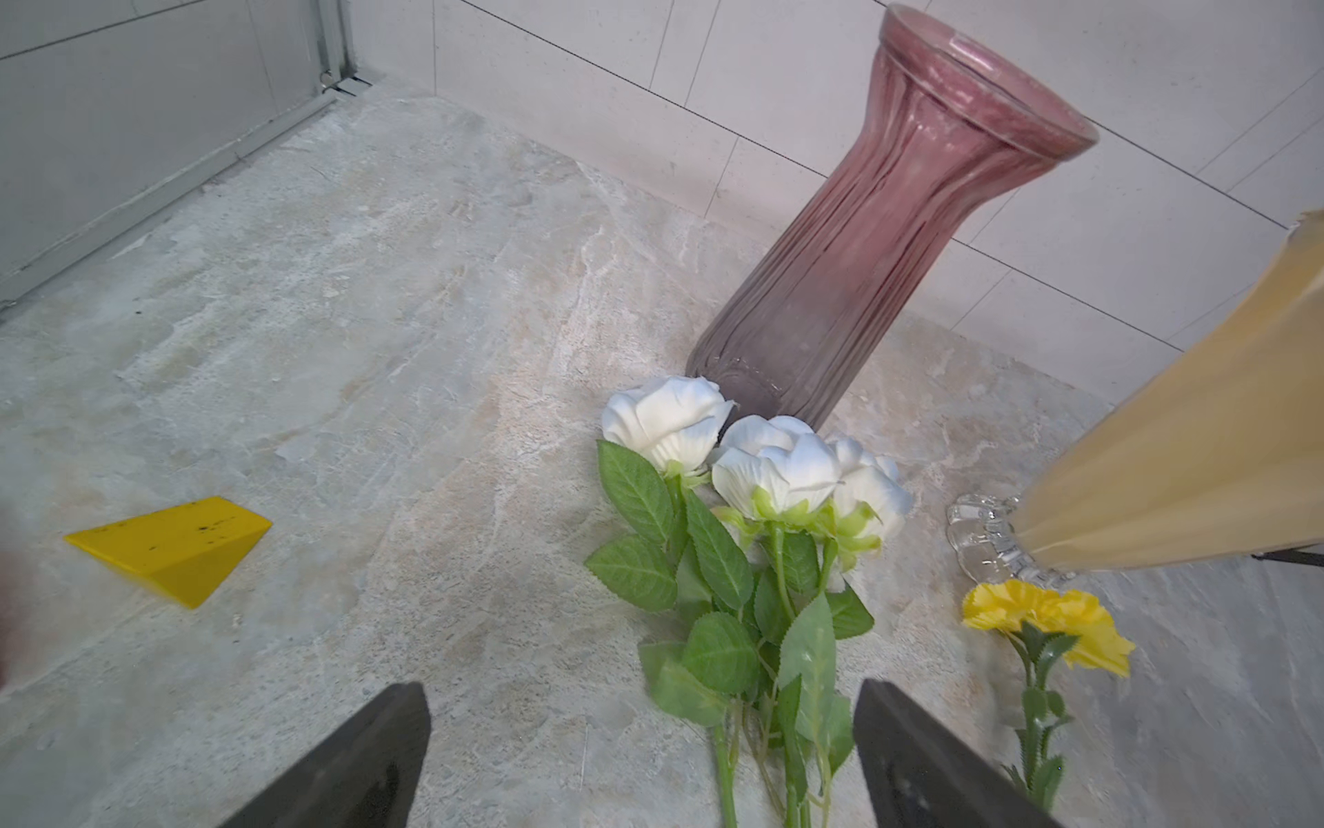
> Hey, how wide's the bloom at pixel 664,418 in cm? Reply in plain English.
6.0 centimetres wide.
